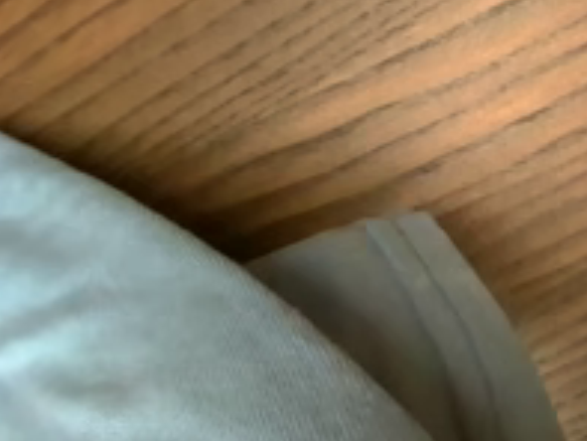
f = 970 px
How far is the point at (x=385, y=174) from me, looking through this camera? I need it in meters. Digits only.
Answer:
0.252
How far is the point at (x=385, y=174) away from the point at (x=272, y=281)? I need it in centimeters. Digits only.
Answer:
4.0
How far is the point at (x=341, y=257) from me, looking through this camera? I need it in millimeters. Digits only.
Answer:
238
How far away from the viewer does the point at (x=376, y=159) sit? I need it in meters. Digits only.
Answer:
0.252
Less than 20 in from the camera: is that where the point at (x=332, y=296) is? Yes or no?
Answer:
yes
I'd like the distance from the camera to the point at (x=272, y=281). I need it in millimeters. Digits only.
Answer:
246
